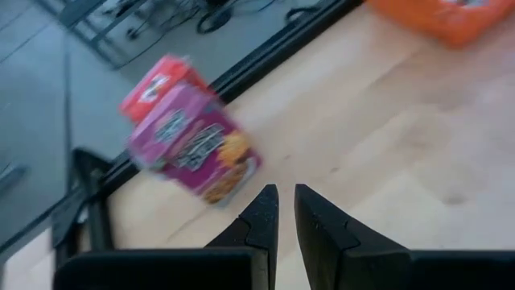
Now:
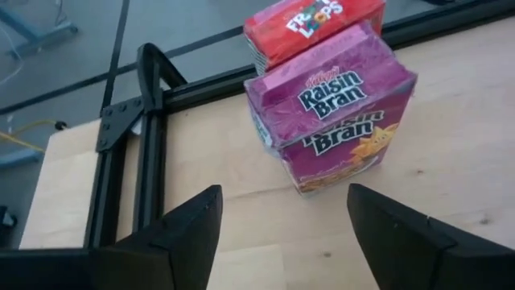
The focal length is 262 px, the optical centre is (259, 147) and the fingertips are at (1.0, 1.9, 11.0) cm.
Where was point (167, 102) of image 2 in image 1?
[104, 185]
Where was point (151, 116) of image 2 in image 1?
[93, 201]
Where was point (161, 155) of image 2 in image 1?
[108, 229]
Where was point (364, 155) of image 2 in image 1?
[234, 158]
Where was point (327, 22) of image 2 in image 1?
[161, 89]
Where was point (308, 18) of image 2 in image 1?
[150, 90]
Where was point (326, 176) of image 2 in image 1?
[215, 183]
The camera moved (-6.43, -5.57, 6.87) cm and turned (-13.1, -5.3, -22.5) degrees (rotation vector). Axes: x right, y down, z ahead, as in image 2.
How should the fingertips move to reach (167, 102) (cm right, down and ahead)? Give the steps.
Match in image 1: (104, 185)
Lens distortion: small
Without the rotation = (104, 185) rotated by (13.1, 5.3, 22.5) degrees = (141, 70)
Shift in y = 70 - 102 = -32 px
Pixels from centre = 70 - 147 = -77 px
Depth = (focal length × move down - pixels from centre × move ahead) / shift = (262 × (-5.57) - (-77) × 6.87) / (-32) = (-1459.34 - (-528.99)) / (-32) = -930.35 / (-32) = 29.1 cm
Right of the camera = (x - centre x) × depth / focal length = (167 - 259) × 29.1 / 262 = -10.2 cm
Down from the camera = (y - centre y) × depth / focal length = (102 - 147) × 29.1 / 262 = -5.0 cm
Offset = (right, down, depth) - fingertips = (-10.2, -5.0, 29.1) - (1.0, 1.9, 11.0) = (-11.2, -6.9, 18.1) cm
If I closed now, would that point be between the fingertips? no
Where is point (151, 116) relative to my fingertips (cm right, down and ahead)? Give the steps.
Match in image 1: (93, 201)
Lens distortion: small
Without the rotation = (93, 201) rotated by (13.1, 5.3, 22.5) degrees = (128, 81)
Shift in y = 81 - 116 = -35 px
Pixels from centre = 81 - 147 = -66 px
Depth = (focal length × move down - pixels from centre × move ahead) / shift = (262 × (-5.57) - (-66) × 6.87) / (-35) = (-1459.34 - (-453.42)) / (-35) = -1005.92 / (-35) = 28.7 cm
Right of the camera = (x - centre x) × depth / focal length = (151 - 259) × 28.7 / 262 = -11.8 cm
Down from the camera = (y - centre y) × depth / focal length = (116 - 147) × 28.7 / 262 = -3.4 cm
Offset = (right, down, depth) - fingertips = (-11.8, -3.4, 28.7) - (1.0, 1.9, 11.0) = (-12.8, -5.3, 17.7) cm
If I closed now, would that point be between the fingertips? no
